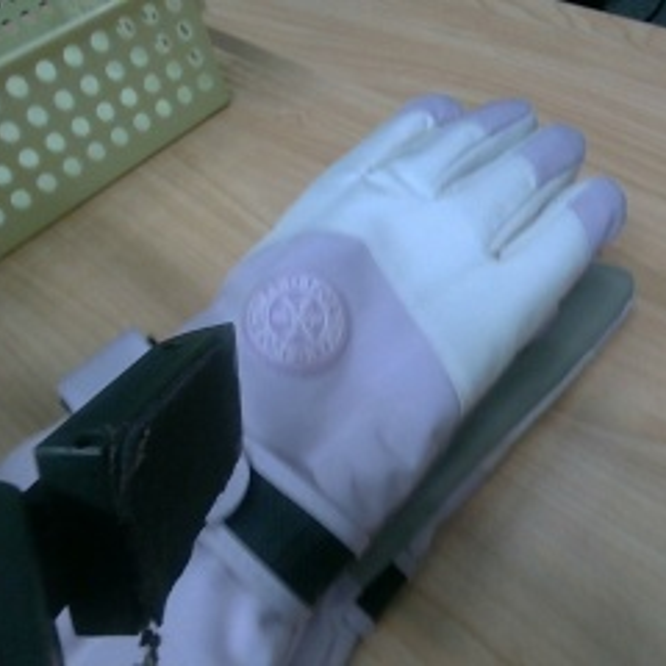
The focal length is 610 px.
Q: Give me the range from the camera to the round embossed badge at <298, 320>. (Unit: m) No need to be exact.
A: 0.17 meters
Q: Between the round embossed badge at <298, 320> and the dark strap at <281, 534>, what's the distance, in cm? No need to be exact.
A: 6 centimeters
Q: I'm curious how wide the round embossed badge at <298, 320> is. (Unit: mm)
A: 29 millimeters
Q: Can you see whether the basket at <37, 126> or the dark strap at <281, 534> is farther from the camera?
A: the basket
